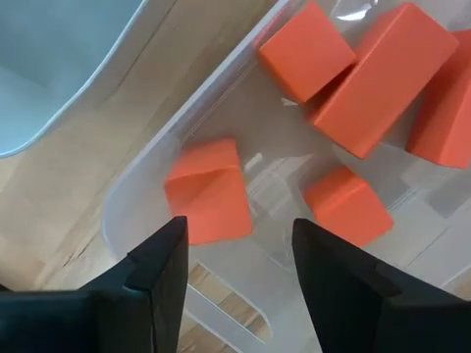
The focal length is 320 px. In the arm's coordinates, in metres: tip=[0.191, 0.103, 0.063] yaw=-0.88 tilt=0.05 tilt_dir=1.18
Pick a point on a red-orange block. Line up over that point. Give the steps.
Red-orange block: at (462, 91)
Spot straight below the gripper: (248, 214)
Gap right in the picture ≈ 0.096 m
Gap up in the picture ≈ 0.046 m
Picture right, in the arm's axes = (cos(yaw), sin(yaw)) = (cos(-0.88), sin(-0.88)) = (0.637, -0.771)
Picture up, in the arm's axes = (-sin(yaw), cos(yaw)) = (0.771, 0.637)
Move = gap right × picture right + gap up × picture up = 0.096 × (0.637, -0.771) + 0.046 × (0.771, 0.637) = (0.097, -0.045) m
New position = tip + move = (0.191, 0.103) + (0.097, -0.045) = (0.288, 0.058) m
Length of the move = √(0.097² + (-0.045)²) = 0.107 m
Lined up to begin with (within 0.02 m)? 0.107 ≥ 0.02, so no
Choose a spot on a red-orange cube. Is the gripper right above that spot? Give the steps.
Red-orange cube: at (342, 201)
Spot straight below the gripper: (248, 214)
Gap right in the picture ≈ 0.047 m
Gap up in the picture ≈ -0.005 m, after correcting for the viewing angle (in raw pixels, the point is above the landing spot)
Picture right, in the arm's axes = (cos(yaw), sin(yaw)) = (cos(-0.88), sin(-0.88)) = (0.637, -0.771)
Picture up, in the arm's axes = (-sin(yaw), cos(yaw)) = (0.771, 0.637)
Move = gap right × picture right + gap up × picture up = 0.047 × (0.637, -0.771) + (-0.005) × (0.771, 0.637) = (0.026, -0.039) m
New position = tip + move = (0.191, 0.103) + (0.026, -0.039) = (0.217, 0.064) m
Length of the move = √(0.026² + (-0.039)²) = 0.047 m
Lined up (within 0.02 m)? 0.047 ≥ 0.02, so no
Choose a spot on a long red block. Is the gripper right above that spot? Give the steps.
Long red block: at (406, 47)
Spot straight below the gripper: (248, 214)
Gap right in the picture ≈ 0.066 m
Gap up in the picture ≈ 0.065 m
Picture right, in the arm's axes = (cos(yaw), sin(yaw)) = (cos(-0.88), sin(-0.88)) = (0.637, -0.771)
Picture up, in the arm's axes = (-sin(yaw), cos(yaw)) = (0.771, 0.637)
Move = gap right × picture right + gap up × picture up = 0.066 × (0.637, -0.771) + 0.065 × (0.771, 0.637) = (0.092, -0.009) m
New position = tip + move = (0.191, 0.103) + (0.092, -0.009) = (0.283, 0.094) m
Length of the move = √(0.092² + (-0.009)²) = 0.092 m
Lined up (within 0.02 m)? 0.092 ≥ 0.02, so no
